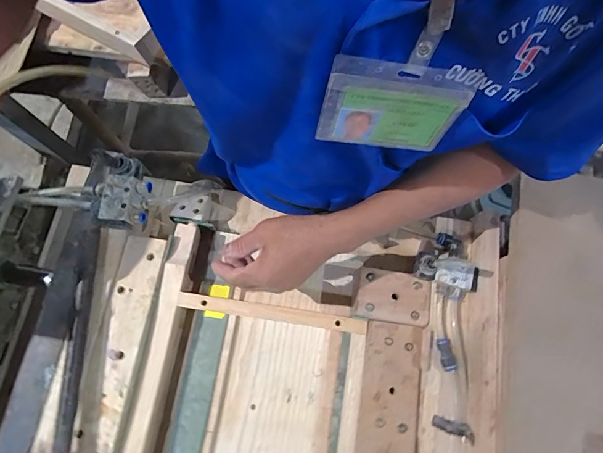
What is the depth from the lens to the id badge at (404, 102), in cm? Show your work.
Edge pixels: (326, 89), (466, 108)
Physical size parallel to the image plane ≈ 10.6 cm
Size in pixels = √((466 − 326)² + (108 − 89)²) = 141 px
Focal length ≈ 370 px
Depth = focal length × physical size ÷ size in pixels = 370 × 10.6 ÷ 141 = 27.8 cm
